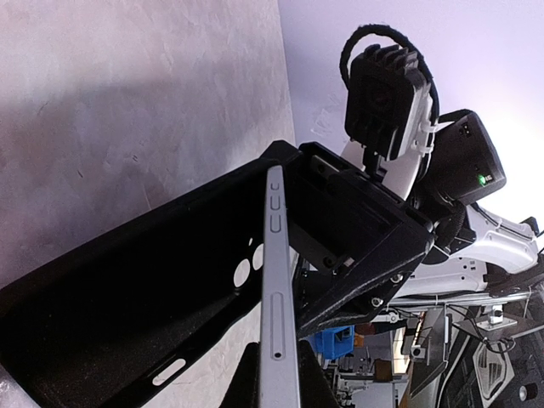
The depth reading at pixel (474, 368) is 3.108 metres.
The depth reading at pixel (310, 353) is 0.082 metres.
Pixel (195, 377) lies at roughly 0.185 metres from the camera.
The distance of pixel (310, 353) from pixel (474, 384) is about 4.865 metres.
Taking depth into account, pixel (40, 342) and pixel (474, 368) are 4.774 metres apart.
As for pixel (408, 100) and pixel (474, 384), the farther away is pixel (474, 384).
